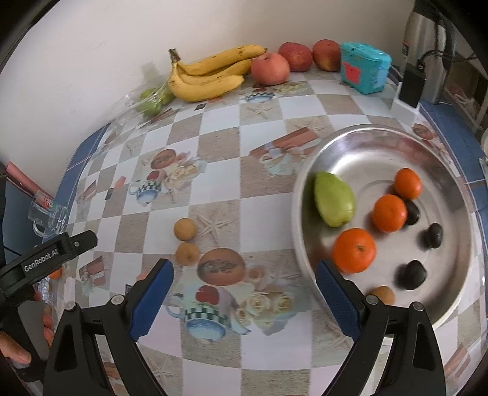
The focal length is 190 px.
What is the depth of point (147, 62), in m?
0.330
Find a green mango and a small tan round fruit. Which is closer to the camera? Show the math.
Green mango: at (334, 197), depth ≈ 14.8 cm
Small tan round fruit: at (185, 230), depth ≈ 18.9 cm
Depths: 14.8 < 18.9
Closer to the camera: green mango
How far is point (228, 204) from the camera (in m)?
0.211
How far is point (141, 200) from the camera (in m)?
0.255
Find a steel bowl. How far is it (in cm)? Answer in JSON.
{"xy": [366, 156], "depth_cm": 18.3}
